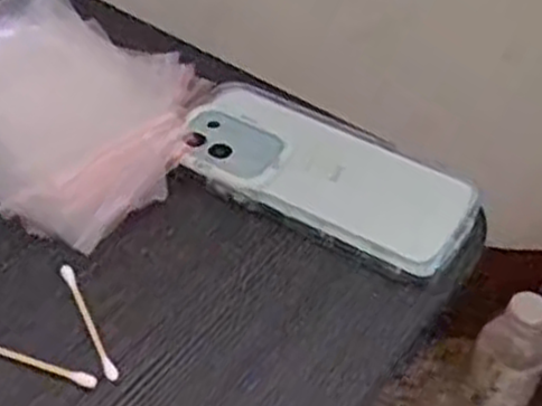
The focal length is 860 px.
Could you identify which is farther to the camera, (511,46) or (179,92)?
(511,46)

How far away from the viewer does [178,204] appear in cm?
46.4

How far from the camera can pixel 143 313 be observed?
0.455 m

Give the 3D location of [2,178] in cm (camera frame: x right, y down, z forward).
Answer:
(-13.6, -1.3, 44.0)

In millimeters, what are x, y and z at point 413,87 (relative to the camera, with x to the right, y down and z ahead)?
(128, -103, 767)

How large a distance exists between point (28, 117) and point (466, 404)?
24.15 inches

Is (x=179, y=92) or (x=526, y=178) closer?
(x=179, y=92)

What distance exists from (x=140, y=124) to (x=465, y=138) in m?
0.404

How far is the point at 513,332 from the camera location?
33.01 inches

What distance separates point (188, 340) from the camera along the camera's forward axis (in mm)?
448

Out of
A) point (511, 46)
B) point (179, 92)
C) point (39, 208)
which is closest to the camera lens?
point (39, 208)

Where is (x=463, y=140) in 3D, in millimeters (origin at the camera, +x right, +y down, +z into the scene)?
(177, -58, 793)

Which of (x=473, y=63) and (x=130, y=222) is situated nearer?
(x=130, y=222)

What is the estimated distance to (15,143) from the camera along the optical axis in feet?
1.483

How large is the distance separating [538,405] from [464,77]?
1.147 ft

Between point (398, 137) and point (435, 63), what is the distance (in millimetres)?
107

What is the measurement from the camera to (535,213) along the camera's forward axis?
81.4cm

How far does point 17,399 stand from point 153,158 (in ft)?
0.451

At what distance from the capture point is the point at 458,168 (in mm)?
818

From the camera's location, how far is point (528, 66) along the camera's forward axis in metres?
0.697

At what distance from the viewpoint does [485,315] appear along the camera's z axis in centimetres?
88.0

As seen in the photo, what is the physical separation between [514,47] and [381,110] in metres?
0.154

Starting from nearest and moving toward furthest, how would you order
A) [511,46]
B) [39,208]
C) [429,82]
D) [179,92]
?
[39,208] → [179,92] → [511,46] → [429,82]
